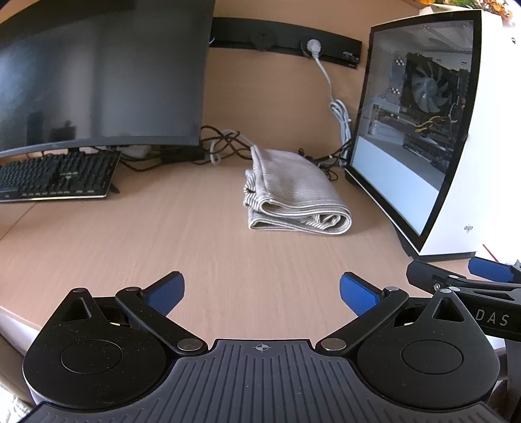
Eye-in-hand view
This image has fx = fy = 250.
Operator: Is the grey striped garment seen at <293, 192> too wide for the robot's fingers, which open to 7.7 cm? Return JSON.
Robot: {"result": true}
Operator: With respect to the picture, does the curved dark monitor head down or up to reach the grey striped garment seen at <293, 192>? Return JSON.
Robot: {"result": "down"}
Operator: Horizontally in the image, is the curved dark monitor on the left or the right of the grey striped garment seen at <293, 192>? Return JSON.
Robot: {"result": "left"}
